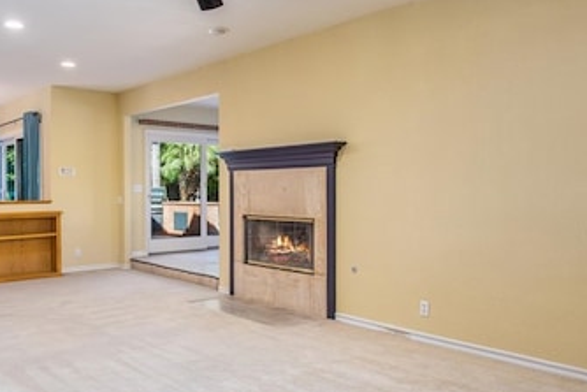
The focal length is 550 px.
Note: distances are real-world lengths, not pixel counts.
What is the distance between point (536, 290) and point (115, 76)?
18.2 feet

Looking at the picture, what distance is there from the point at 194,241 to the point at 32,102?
3.45 meters

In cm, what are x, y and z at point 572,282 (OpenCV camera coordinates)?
(174, 55, 369)

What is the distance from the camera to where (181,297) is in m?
5.89

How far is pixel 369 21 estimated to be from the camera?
480cm

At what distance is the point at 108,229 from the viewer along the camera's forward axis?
320 inches

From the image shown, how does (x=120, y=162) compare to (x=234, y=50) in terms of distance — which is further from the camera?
(x=120, y=162)

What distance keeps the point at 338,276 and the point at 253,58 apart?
249 centimetres

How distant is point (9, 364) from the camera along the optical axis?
3562 mm

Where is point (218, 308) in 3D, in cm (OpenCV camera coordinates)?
(-75, 111, 539)

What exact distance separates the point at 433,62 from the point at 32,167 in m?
6.06

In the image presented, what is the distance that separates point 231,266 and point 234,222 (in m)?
0.51

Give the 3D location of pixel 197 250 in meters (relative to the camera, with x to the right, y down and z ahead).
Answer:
(-1.68, 0.95, 9.43)

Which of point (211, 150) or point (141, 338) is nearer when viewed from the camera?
point (141, 338)

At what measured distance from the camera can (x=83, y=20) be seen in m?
4.68

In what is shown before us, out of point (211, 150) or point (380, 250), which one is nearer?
point (380, 250)

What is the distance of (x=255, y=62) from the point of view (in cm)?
588

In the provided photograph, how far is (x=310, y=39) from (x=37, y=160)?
15.7ft

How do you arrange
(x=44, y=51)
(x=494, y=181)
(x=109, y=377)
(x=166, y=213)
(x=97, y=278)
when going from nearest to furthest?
(x=109, y=377)
(x=494, y=181)
(x=44, y=51)
(x=97, y=278)
(x=166, y=213)

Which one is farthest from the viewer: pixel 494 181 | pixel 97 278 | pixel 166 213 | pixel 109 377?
pixel 166 213

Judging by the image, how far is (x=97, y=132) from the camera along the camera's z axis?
803 cm

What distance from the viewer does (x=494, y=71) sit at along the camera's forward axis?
4.03 m

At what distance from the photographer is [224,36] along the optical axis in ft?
17.5
